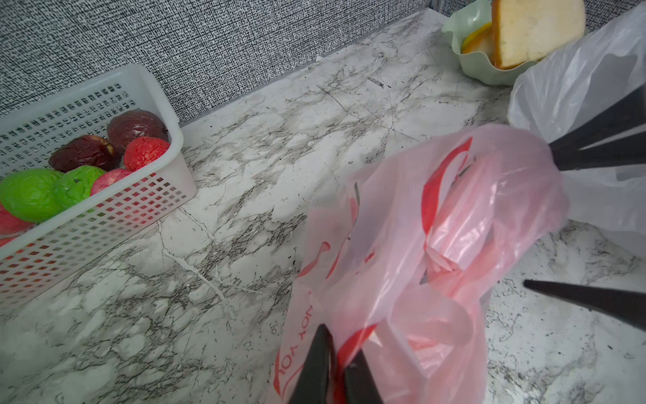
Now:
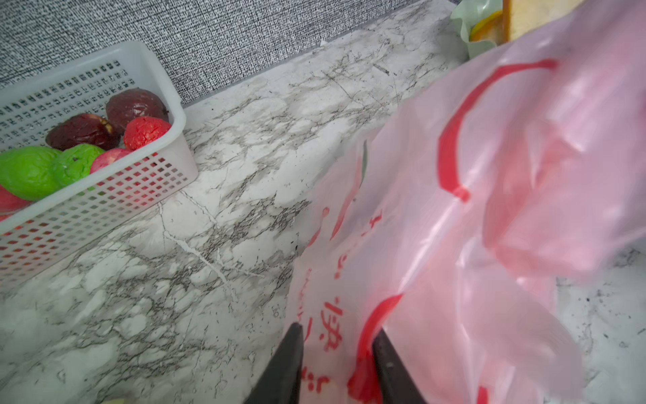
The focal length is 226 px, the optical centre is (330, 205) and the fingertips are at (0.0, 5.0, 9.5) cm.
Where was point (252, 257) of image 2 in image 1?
[250, 273]
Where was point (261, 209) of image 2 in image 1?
[259, 225]
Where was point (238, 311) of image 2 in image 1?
[235, 329]
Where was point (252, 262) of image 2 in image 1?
[249, 278]
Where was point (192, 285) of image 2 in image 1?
[190, 304]
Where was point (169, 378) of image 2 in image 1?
[166, 399]
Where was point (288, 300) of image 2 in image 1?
[286, 318]
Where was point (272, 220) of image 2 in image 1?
[270, 235]
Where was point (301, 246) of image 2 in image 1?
[298, 261]
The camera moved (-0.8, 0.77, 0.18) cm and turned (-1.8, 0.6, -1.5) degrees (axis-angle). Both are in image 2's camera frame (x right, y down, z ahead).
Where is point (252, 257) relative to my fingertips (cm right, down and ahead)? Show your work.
Same point in image 1: (250, 273)
Lens distortion: small
With the camera's turn undone = (250, 273) rotated by (1.8, -0.6, 1.5) degrees = (246, 263)
Shift in x = 246 - 252 = -6 px, too small to triangulate
Depth: about 29.5 cm
Right of the camera: about -10.1 cm
Down from the camera: about 6.4 cm
Offset = (right, down, depth) - fingertips = (-10.1, 6.4, 29.5) - (0.0, 5.0, 9.5) = (-10.1, 1.4, 20.0) cm
Between the fingers? no
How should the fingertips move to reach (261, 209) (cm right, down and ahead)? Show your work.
Same point in image 1: (259, 225)
Lens distortion: small
With the camera's turn undone = (259, 225) rotated by (1.8, -0.6, 1.5) degrees = (256, 216)
Shift in y = 216 - 209 = 7 px, too small to triangulate
Depth: about 32.5 cm
Right of the camera = (x - centre x) * depth / focal length = (261 - 330) * 32.5 / 226 = -9.9 cm
Down from the camera = (y - centre y) * depth / focal length = (209 - 205) * 32.5 / 226 = 0.6 cm
Offset = (right, down, depth) - fingertips = (-9.9, 0.6, 32.5) - (0.0, 5.0, 9.5) = (-9.9, -4.4, 23.0) cm
Between the fingers? no
